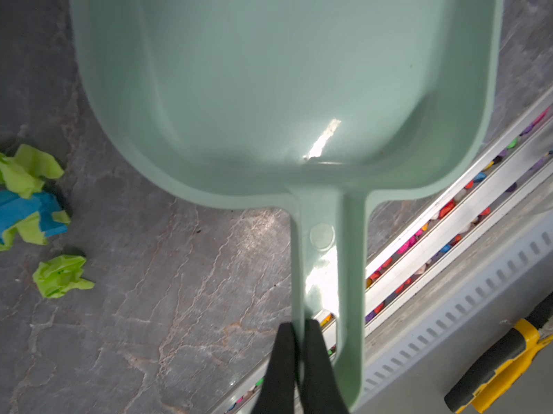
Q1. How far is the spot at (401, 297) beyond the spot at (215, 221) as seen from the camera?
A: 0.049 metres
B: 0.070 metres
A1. A

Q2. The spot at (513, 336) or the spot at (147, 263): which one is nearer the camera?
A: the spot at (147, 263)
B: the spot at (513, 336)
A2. A

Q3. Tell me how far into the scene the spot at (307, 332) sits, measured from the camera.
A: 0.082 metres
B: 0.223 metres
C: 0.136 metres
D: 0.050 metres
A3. A

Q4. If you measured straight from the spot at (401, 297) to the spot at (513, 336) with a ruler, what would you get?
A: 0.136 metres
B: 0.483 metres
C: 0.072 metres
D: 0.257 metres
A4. A

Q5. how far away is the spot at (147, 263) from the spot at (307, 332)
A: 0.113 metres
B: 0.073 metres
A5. A

